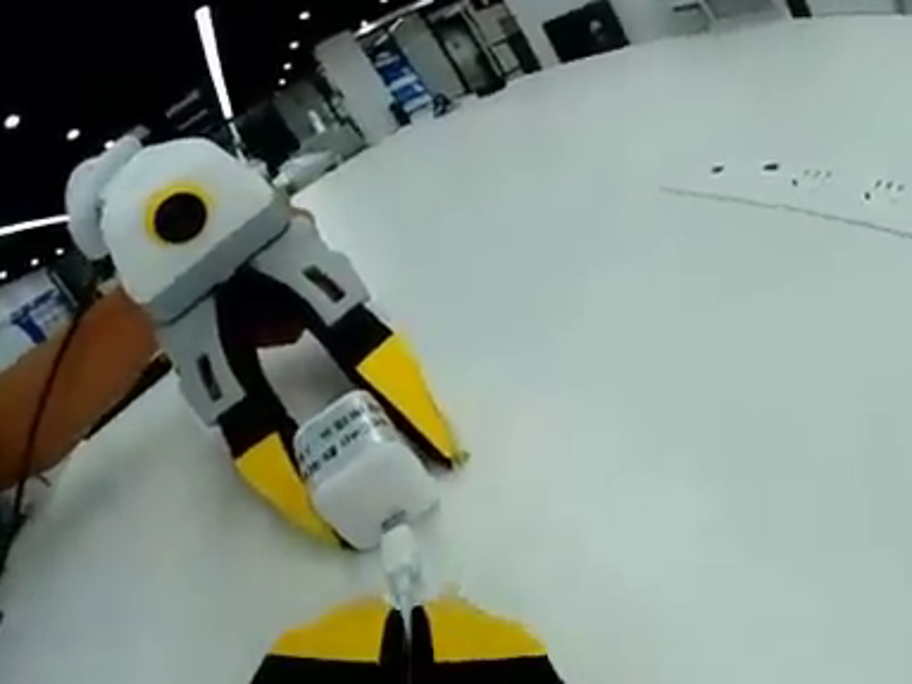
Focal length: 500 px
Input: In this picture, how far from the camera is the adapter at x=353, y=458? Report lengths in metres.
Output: Looks like 0.154 m.
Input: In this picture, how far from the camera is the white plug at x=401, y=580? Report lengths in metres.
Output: Looks like 0.132 m.
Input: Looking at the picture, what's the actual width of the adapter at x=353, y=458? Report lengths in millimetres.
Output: I'd say 36 mm.
